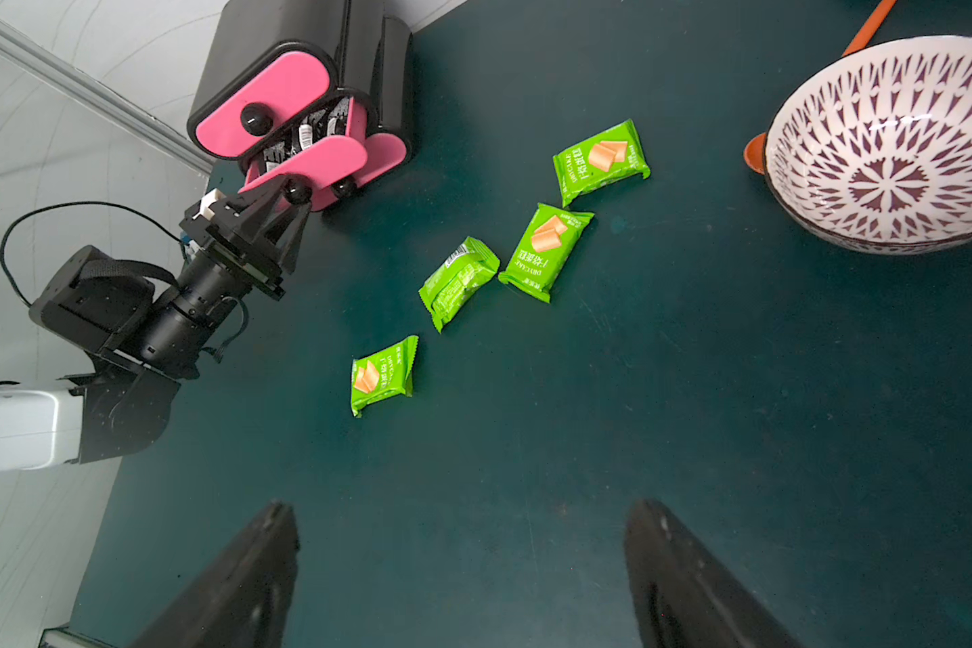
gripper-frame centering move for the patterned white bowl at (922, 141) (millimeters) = right: 267, up: 36
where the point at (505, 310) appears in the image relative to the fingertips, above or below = above
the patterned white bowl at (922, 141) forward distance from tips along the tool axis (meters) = 0.20
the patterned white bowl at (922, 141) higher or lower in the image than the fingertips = higher
